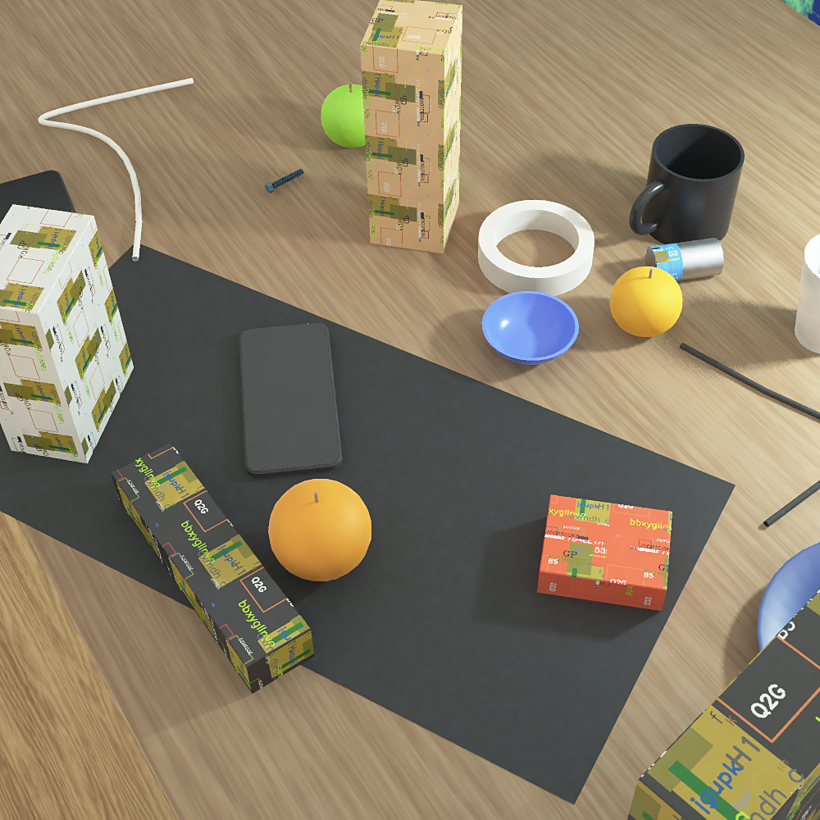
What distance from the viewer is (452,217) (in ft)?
3.944

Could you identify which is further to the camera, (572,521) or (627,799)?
(572,521)

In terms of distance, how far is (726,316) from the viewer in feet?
3.706

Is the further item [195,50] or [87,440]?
[195,50]

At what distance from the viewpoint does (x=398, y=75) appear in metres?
1.049

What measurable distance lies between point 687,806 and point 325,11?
1.064 metres

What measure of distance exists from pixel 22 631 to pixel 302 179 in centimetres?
106.4

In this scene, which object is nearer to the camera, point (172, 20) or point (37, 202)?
point (37, 202)

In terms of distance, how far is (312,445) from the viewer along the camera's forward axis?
3.387 feet

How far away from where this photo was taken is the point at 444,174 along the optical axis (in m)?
1.116

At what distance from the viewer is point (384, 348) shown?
1.111m

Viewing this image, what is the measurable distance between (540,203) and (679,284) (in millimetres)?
146

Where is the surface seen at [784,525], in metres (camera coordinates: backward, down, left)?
(-0.986, 0.087, -0.283)

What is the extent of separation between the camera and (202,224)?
3.993 feet

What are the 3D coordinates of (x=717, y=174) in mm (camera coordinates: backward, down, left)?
(-1200, -217, -283)

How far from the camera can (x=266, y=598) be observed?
0.906m

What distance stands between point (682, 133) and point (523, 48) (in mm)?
280
